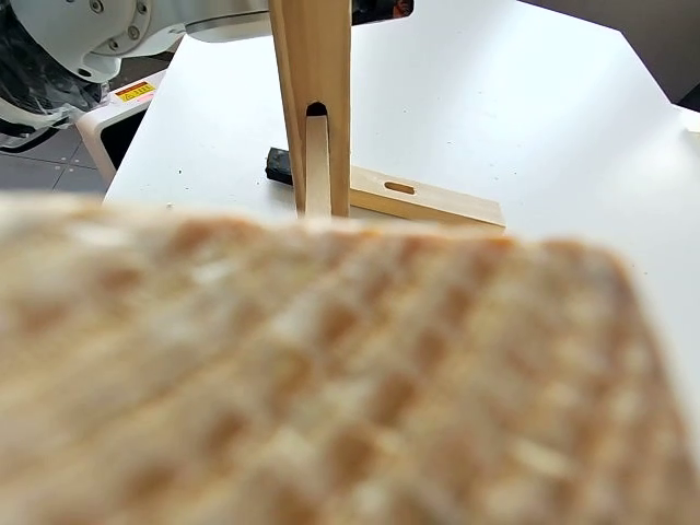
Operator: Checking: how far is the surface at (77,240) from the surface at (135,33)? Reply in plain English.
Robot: 5.8 in
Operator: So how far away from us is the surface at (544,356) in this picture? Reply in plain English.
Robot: I'd estimate 3.8 in.
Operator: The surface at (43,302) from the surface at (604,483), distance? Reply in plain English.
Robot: Around 5.2 in.
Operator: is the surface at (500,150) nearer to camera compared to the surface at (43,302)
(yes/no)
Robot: no
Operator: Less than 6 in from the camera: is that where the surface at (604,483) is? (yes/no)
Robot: yes
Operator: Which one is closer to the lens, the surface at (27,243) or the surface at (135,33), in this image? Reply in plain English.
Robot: Looks like the surface at (27,243).
